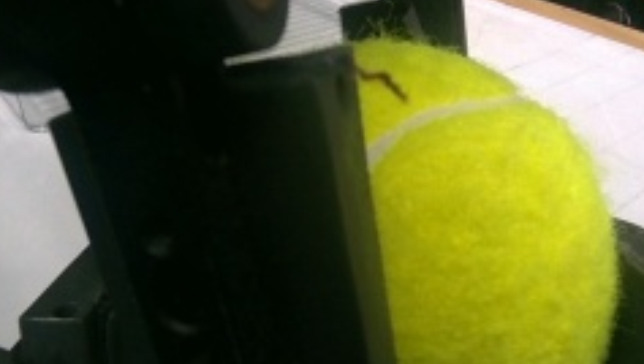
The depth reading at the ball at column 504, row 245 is six centimetres.
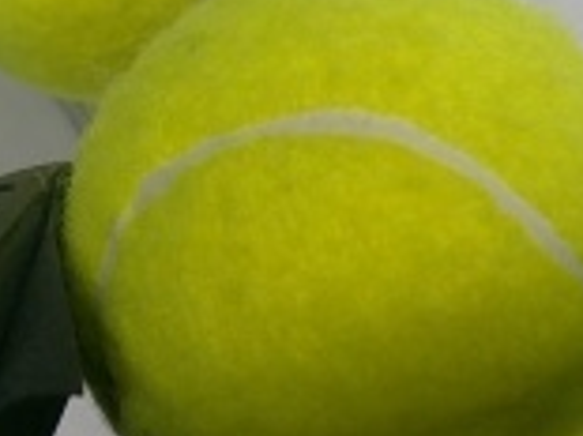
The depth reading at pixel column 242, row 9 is nine centimetres.
